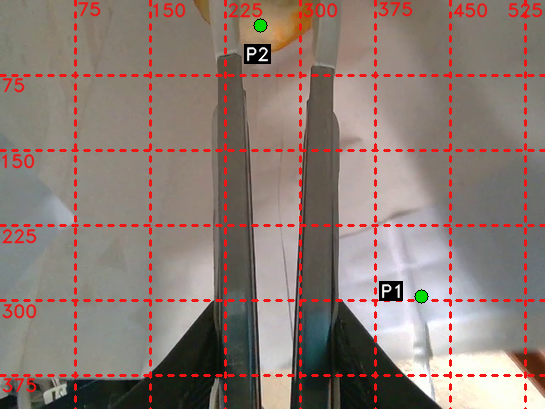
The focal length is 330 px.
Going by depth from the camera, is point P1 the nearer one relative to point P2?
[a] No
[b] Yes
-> [a]
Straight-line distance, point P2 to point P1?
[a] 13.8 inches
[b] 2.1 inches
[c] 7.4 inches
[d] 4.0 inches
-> [c]
